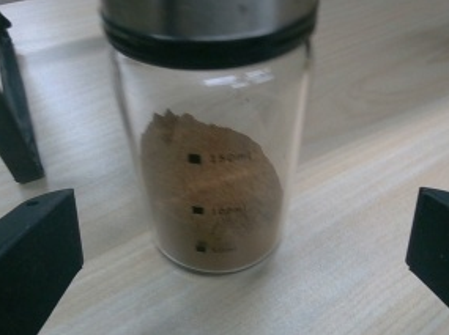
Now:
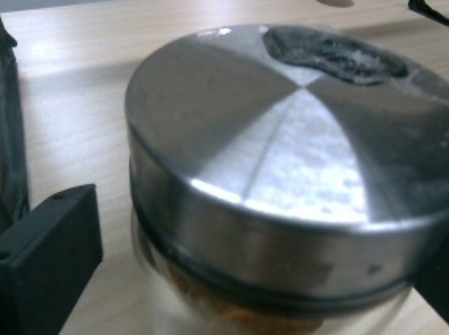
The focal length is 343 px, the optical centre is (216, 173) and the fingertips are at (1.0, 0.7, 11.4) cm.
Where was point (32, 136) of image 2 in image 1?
[32, 95]
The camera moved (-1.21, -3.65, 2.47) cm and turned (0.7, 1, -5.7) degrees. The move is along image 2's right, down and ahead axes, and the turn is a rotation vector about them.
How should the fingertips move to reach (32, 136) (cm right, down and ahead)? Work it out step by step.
Same point in image 1: (32, 95)
Lens distortion: small
With the camera's turn undone = (32, 95) rotated by (-0.7, -1, 5.7) degrees = (33, 80)
Parallax in y = 80 - 136 = -56 px
Pixels from centre = 80 - 173 = -93 px
Depth = (focal length * move down - pixels from centre * move ahead) / parallax = (343 * (-3.65) - (-93) * 2.47) / (-56) = (-1251.95 - (-229.71)) / (-56) = -1022.24 / (-56) = 18.3 cm
Right of the camera = (x - centre x) * depth / focal length = (32 - 216) * 18.3 / 343 = -9.8 cm
Down from the camera = (y - centre y) * depth / focal length = (136 - 173) * 18.3 / 343 = -2.0 cm
Offset = (right, down, depth) - fingertips = (-9.8, -2.0, 18.3) - (1.0, 0.7, 11.4) = (-10.8, -2.7, 6.9) cm
Is that point where the fingertips would close? no
